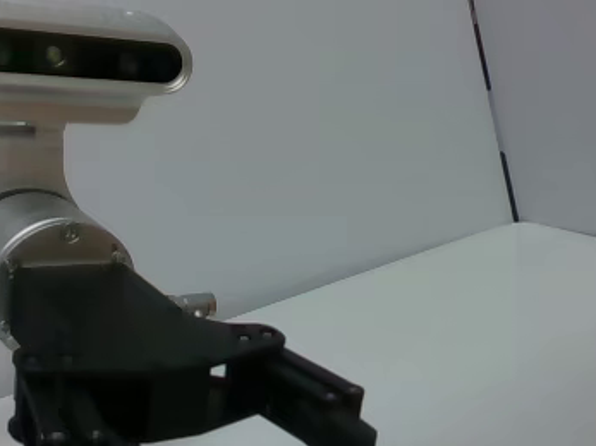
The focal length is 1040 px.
Which one's nearer, the surface at (485, 331) or the surface at (301, 297)?
Answer: surface at (485, 331)
The surface at (442, 309) from the surface at (363, 163), distance (millimetres)? Leave out the unit.
Answer: 191
Distance between the surface at (98, 364) and the surface at (217, 153) please
Give it in millimetres. Leave out the unit.
Answer: 590
